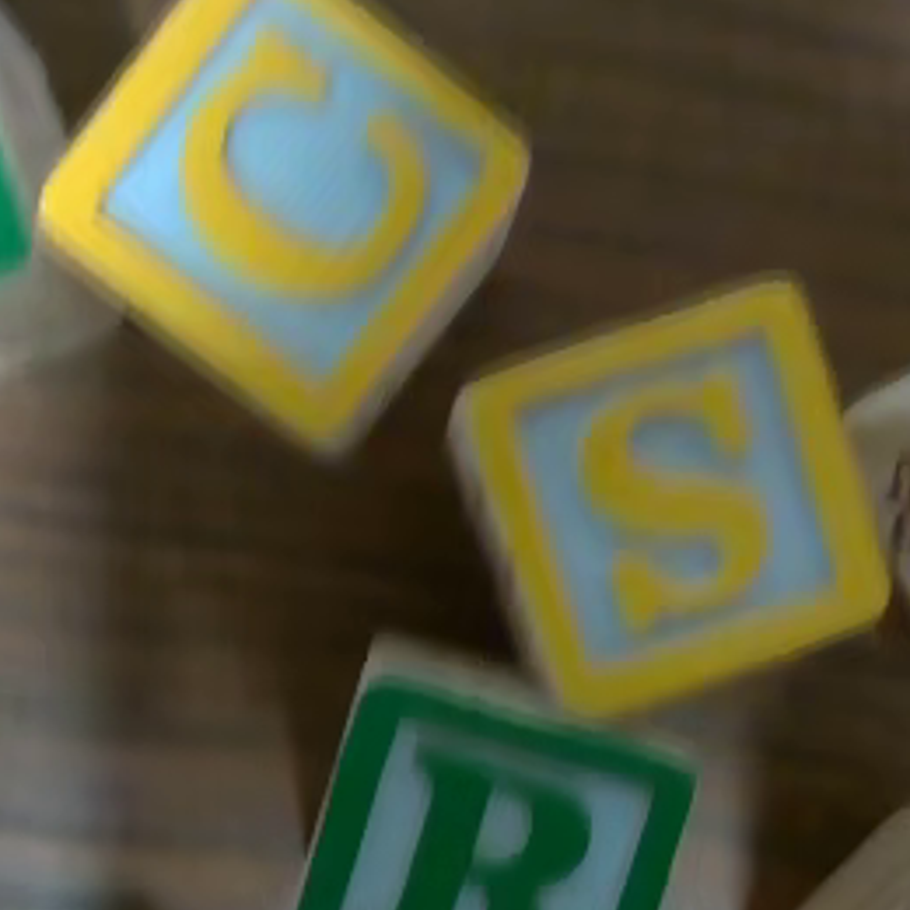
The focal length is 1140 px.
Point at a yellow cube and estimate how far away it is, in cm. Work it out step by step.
Position in the image: (281, 194)
Endpoints: (131, 69), (450, 315)
Size in pixels = √((450 − 131)² + (315 − 69)²) = 403 px
Real size ≈ 3.1 cm
Depth = focal length × real size ÷ size in pixels = 1140 × 3.1 ÷ 403 = 8.8 cm
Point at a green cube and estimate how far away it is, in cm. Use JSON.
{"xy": [505, 813], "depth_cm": 9.6}
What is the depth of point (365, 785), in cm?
9.5
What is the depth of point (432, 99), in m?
0.091
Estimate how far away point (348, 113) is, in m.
0.090
